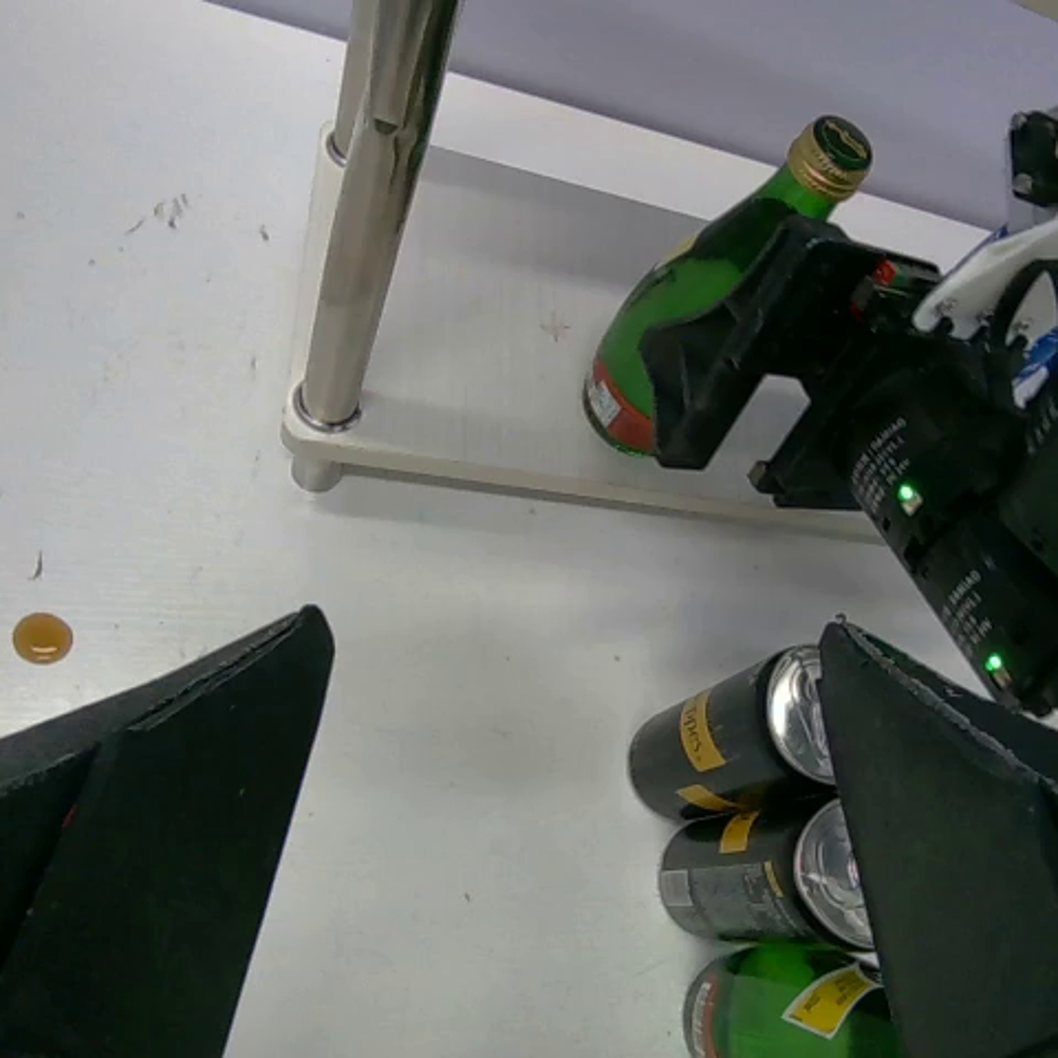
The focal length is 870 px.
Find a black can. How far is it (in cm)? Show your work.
Position in the image: (743, 748)
Edge pixels: (718, 685), (741, 809)
Apparent span = sqrt((741 - 718)**2 + (809 - 685)**2) = 126 px
True span ~ 5.3 cm
Depth = focal length * true span / apparent span = 870 * 5.3 / 126 = 36.6 cm
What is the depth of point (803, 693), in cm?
33.0
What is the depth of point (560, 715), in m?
0.44
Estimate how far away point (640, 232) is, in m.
0.51
